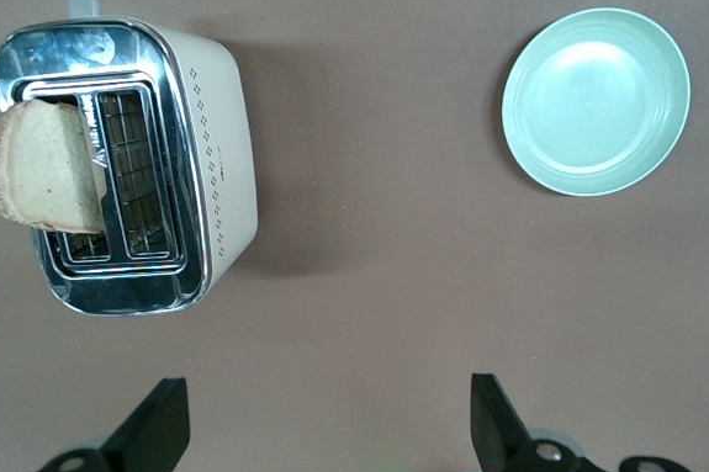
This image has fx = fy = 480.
If you ran np.fliplr on the photo, which side would the green plate at column 596, row 105 appear on, right or left? left
If you counted objects on each side of the photo's vertical midline, which side's count, left or right, would leave out the toaster? right
After spinning the image a full circle, would the toaster lie right or left of centre? left
